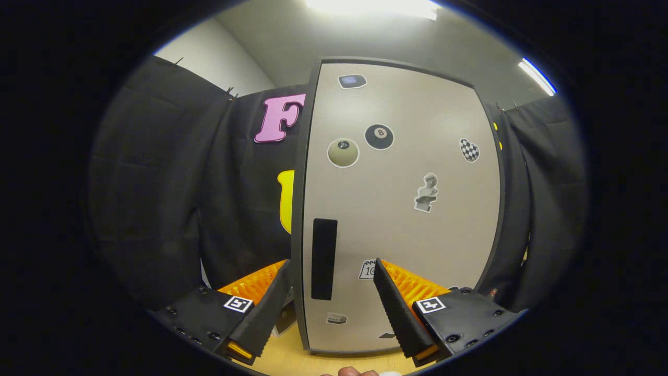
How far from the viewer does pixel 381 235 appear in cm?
23.4

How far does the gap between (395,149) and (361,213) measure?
119mm

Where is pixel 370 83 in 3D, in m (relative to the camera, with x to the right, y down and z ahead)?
(0.057, -0.229, 0.241)

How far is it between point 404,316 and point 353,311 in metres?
0.24

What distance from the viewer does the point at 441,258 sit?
227 mm

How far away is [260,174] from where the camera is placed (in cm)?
74.4

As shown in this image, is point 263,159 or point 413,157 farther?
point 263,159

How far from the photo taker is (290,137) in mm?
766

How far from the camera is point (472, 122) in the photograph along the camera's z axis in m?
0.23

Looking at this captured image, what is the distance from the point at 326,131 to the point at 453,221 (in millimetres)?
257

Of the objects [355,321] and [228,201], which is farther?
[228,201]

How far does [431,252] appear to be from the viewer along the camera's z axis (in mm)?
229

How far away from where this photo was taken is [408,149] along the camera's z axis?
23.4cm

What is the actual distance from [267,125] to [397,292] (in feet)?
3.13

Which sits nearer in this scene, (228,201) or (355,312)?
(355,312)

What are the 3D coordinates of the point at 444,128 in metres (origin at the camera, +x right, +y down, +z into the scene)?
(0.182, -0.129, 0.231)

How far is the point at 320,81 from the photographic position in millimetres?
245

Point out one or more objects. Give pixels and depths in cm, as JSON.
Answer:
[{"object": "cabinet door", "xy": [407, 235], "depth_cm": 23.2}, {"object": "shoe cabinet", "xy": [402, 209], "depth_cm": 23.3}]
